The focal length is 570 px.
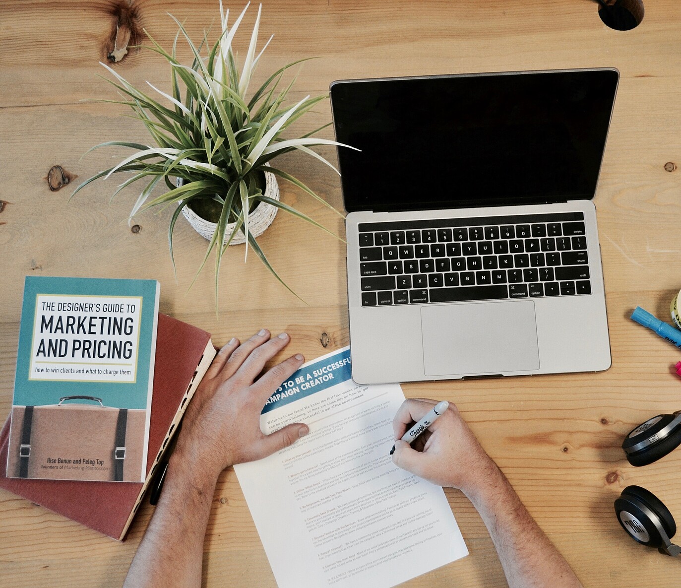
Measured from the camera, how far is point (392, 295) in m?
0.90

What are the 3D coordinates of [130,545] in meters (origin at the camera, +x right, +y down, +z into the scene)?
(-0.32, 0.38, 0.87)

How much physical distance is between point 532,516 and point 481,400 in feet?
0.60

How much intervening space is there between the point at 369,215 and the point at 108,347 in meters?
0.45

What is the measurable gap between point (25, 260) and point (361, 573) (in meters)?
0.74

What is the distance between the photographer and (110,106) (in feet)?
3.31

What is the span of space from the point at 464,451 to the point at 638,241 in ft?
1.48

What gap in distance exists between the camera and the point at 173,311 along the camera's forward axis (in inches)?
37.0

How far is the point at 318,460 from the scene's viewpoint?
0.89m

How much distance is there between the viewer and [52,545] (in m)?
0.87

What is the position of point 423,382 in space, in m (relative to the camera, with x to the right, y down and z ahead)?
(0.13, 0.14, 0.90)

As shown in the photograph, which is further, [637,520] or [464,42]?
[464,42]

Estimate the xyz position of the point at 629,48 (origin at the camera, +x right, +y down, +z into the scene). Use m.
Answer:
(0.50, -0.43, 1.00)

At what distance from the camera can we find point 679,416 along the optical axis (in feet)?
2.63

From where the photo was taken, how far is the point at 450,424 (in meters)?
0.85

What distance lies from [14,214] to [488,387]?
2.77 feet

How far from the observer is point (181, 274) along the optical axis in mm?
955

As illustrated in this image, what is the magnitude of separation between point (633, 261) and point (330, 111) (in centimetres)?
56

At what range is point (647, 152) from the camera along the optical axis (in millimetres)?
970

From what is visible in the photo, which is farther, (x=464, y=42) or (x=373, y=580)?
(x=464, y=42)
